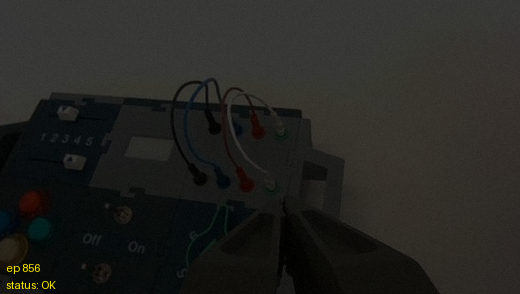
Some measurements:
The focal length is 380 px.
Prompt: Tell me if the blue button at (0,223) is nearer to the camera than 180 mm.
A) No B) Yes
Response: A

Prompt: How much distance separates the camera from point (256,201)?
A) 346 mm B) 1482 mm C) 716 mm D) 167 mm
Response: A

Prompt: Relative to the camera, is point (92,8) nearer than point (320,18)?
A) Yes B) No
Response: B

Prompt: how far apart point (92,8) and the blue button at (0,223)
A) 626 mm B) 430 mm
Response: B

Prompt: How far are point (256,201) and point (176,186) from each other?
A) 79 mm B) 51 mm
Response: A

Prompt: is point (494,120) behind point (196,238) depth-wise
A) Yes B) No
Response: A

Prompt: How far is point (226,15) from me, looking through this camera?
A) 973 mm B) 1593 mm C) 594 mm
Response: C

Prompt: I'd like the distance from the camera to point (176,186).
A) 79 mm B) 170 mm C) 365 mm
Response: C

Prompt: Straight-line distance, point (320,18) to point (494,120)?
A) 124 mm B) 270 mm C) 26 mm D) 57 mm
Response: B

